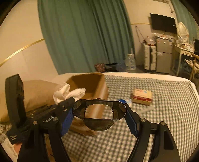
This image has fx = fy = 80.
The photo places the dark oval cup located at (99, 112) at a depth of 0.302 meters.
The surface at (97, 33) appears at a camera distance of 1.794 meters.
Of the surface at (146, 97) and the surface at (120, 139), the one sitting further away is the surface at (146, 97).
